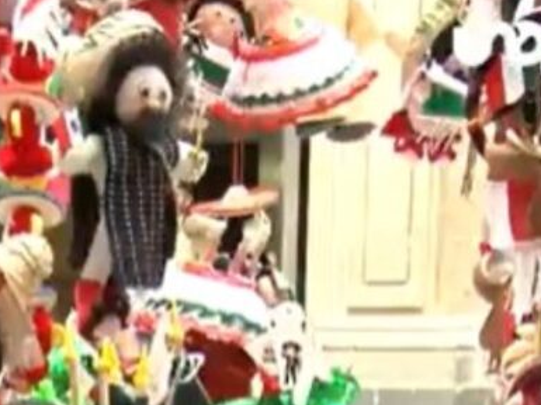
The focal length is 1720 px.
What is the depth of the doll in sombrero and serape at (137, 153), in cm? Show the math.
Endpoints: (115, 12), (147, 290)
Actual size: about 24.3 cm
Size in pixels = sqrt((147 - 115)^2 + (290 - 12)^2) = 280 px
Depth = focal length * actual size / size in pixels = 1720 * 24.3 / 280 = 149.3 cm
